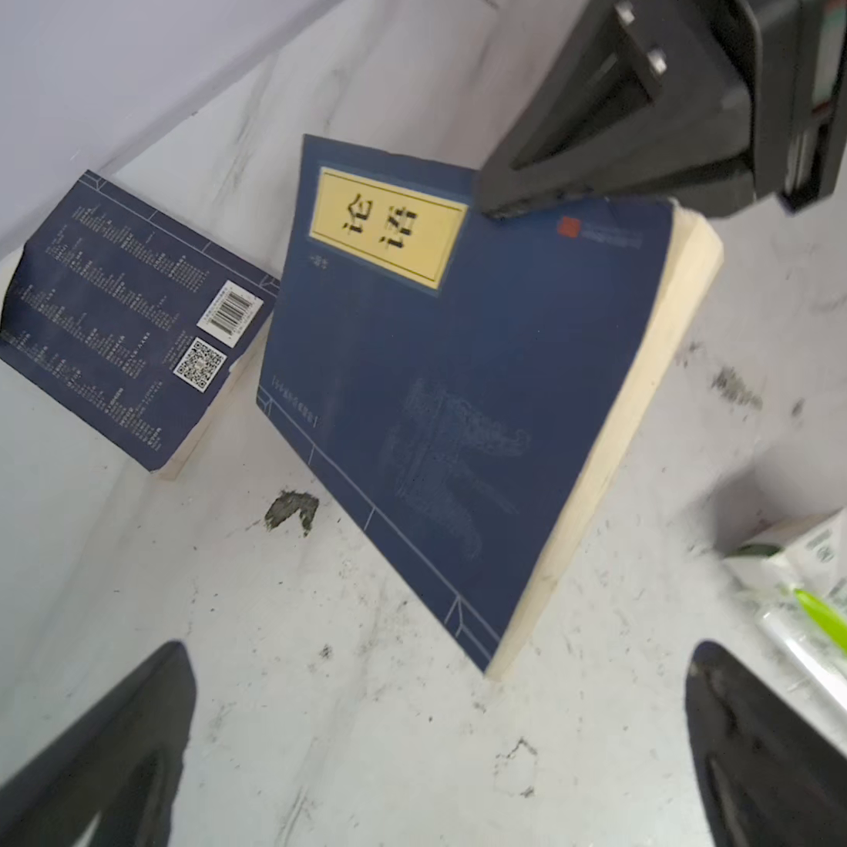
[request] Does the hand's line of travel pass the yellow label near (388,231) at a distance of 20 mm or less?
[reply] no
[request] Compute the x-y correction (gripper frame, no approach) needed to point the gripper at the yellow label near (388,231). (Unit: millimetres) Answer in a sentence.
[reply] Shift 20 mm to the left and 44 mm up.
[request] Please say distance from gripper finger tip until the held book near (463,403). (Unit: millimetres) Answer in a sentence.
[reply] It measures 87 mm.
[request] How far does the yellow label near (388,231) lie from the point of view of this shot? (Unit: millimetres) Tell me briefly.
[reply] 205 mm, roughly.
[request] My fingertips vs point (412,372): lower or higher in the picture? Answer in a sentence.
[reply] In the picture, the fingertips appear lower than point (412,372).
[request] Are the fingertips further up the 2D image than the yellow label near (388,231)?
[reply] No.
